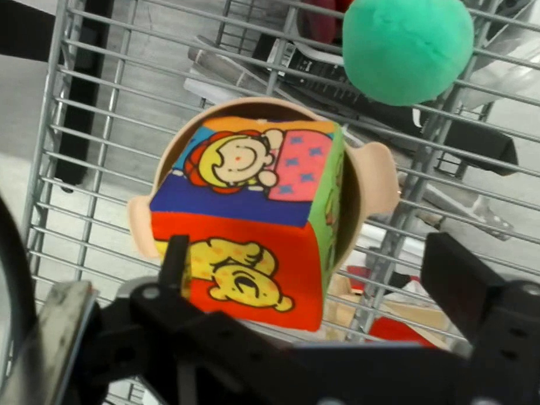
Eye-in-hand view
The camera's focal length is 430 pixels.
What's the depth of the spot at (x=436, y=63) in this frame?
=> 22.1 centimetres or so.
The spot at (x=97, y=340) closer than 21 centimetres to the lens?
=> yes
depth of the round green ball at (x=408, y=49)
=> About 21.8 centimetres.
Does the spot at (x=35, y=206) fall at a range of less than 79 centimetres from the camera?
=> yes
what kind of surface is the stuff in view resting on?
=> It's resting on a metal wire rack.
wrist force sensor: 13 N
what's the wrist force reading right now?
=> The wrist force sensor reads 13 N.
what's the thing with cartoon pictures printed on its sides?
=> a soft toy block
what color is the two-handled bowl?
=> The bowl is beige.
